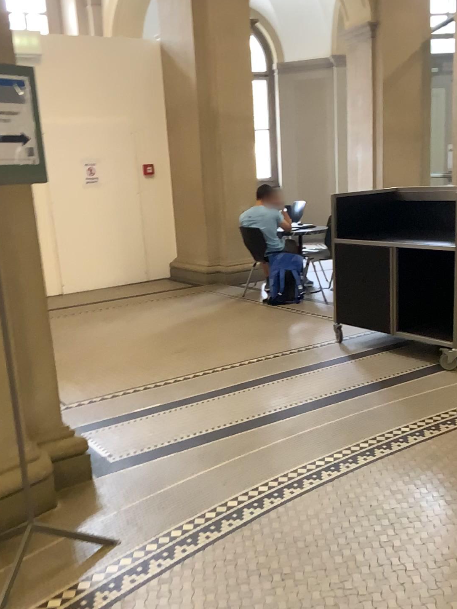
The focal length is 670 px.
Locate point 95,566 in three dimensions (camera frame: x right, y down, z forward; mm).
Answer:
(-496, 977, 2491)

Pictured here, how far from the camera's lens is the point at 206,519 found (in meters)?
2.78

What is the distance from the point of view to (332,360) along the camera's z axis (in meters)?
4.93

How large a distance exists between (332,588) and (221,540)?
51 centimetres

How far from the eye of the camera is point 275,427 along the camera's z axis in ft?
12.4

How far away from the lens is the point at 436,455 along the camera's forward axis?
3251 mm

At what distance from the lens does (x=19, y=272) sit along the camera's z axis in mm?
3014

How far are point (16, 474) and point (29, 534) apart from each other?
0.26m

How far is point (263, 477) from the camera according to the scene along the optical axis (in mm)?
3136

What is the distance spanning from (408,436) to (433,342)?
58.7 inches

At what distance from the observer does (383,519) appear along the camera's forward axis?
2695 mm

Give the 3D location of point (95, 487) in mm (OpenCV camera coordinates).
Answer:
(-624, 859, 3147)

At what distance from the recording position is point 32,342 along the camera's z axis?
3113mm

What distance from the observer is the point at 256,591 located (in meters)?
2.28

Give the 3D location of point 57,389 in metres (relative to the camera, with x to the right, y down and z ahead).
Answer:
(-1.16, 0.58, 4.55)
